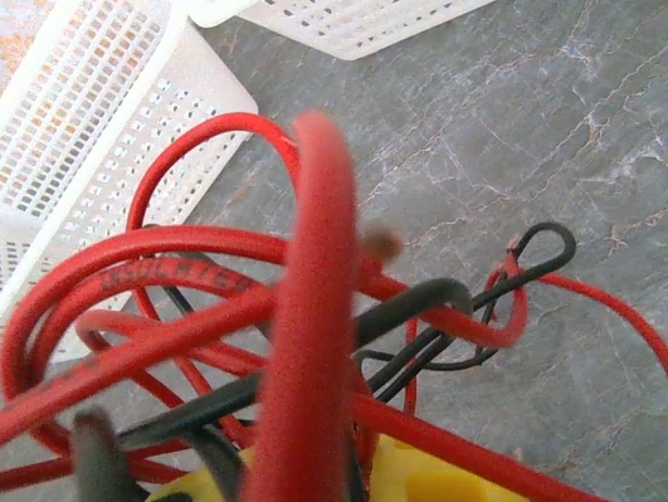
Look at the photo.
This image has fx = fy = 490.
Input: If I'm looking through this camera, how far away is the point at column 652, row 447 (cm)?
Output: Somewhere near 17 cm.
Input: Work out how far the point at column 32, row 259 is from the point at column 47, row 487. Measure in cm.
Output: Approximately 23 cm.
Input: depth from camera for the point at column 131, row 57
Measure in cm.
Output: Roughly 50 cm from the viewpoint.
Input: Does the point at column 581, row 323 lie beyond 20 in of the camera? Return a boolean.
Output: false
